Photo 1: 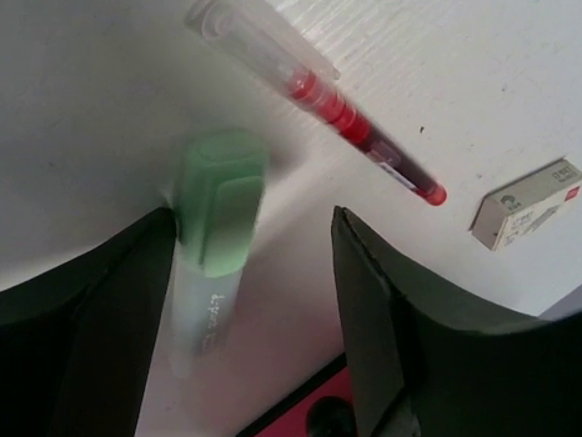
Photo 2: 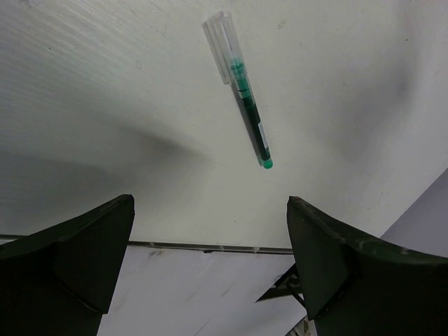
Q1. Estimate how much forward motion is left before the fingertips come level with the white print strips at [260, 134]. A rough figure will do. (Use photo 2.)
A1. 8 cm

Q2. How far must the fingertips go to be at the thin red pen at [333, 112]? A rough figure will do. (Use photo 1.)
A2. 4 cm

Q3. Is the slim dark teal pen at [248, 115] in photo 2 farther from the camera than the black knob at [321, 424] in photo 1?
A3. no

